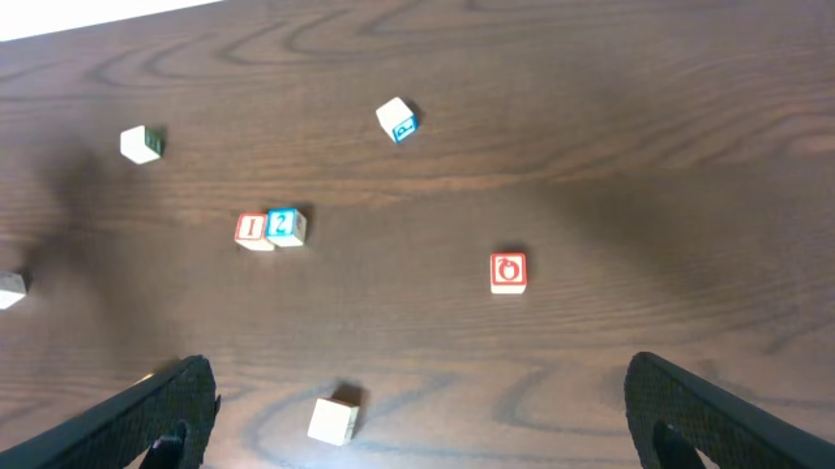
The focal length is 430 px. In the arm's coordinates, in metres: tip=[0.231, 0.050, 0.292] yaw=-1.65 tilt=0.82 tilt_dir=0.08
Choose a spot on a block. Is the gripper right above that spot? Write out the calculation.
Block: at (334, 414)
Where the gripper would land: (472, 398)
Error right in the picture ≈ -0.115 m
Error up in the picture ≈ -0.015 m
Picture right, in the arm's axes = (cos(yaw), sin(yaw)) = (cos(-1.65), sin(-1.65)) = (-0.079, -0.997)
Picture up, in the arm's axes = (-sin(yaw), cos(yaw)) = (0.997, -0.079)
Move = error right × picture right + error up × picture up = -0.115 × (-0.079, -0.997) + (-0.015) × (0.997, -0.079) = (-0.006, 0.116) m
New position = tip + move = (0.231, 0.050) + (-0.006, 0.116) = (0.225, 0.166) m
Length of the move = √((-0.006)² + 0.116²) = 0.116 m
Lined up (within 0.02 m)? 0.116 ≥ 0.02, so no
